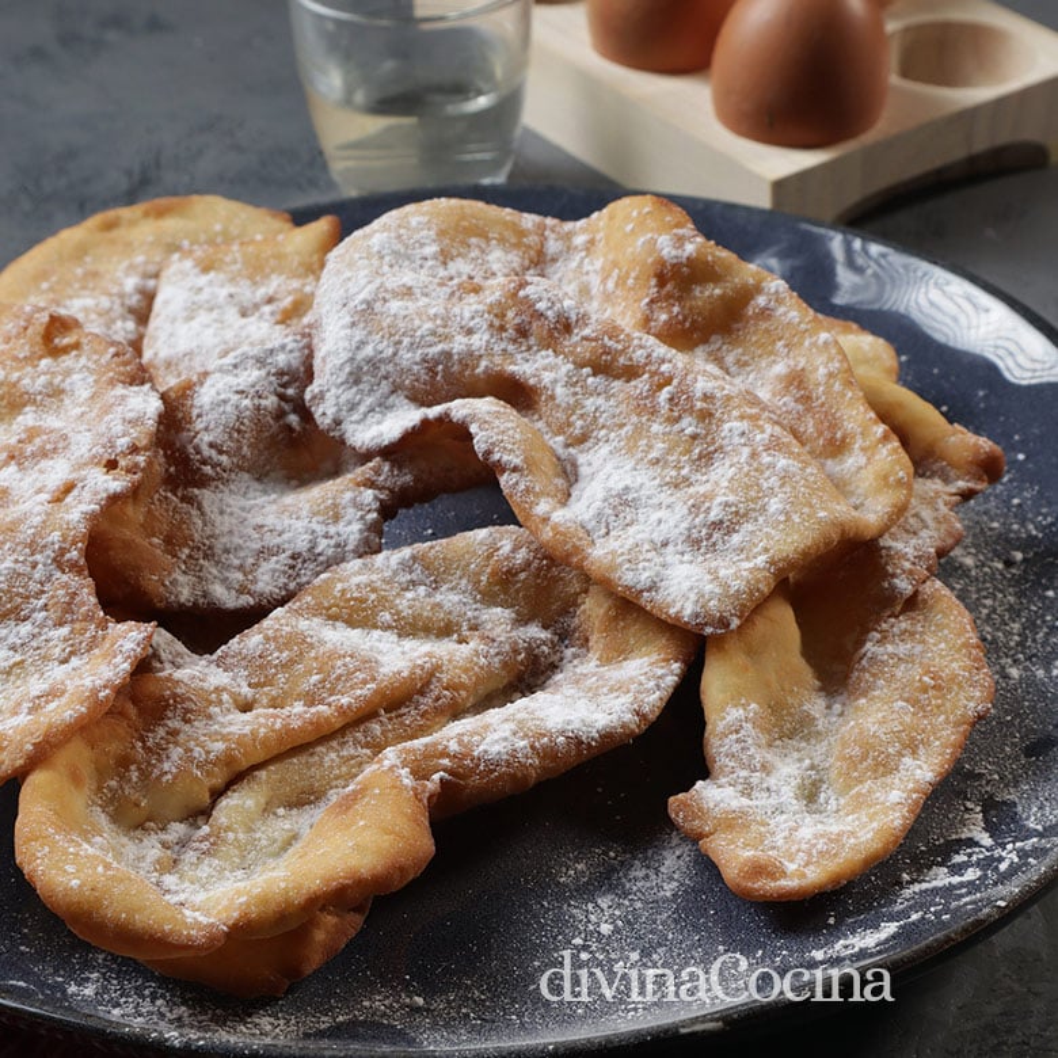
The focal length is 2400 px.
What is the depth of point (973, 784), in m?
0.446
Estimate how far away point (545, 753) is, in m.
0.429
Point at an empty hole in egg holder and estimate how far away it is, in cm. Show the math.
Position in the image: (959, 53)
Edge pixels: (890, 50), (1035, 57)
Span in pixels = sqrt((1035 - 890)^2 + (57 - 50)^2) = 145 px
Physical span: about 4.1 cm
Depth = focal length * physical span / span in pixels = 2400 * 4.1 / 145 = 67.9 cm
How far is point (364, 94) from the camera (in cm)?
64.8
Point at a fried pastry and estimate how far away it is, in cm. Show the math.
Position in the image: (330, 754)
Edge pixels: (48, 901), (628, 602)
Span in pixels = sqrt((628 - 48)^2 + (901 - 602)^2) = 653 px
Physical span: about 11.7 cm
Depth = focal length * physical span / span in pixels = 2400 * 11.7 / 653 = 43.0 cm
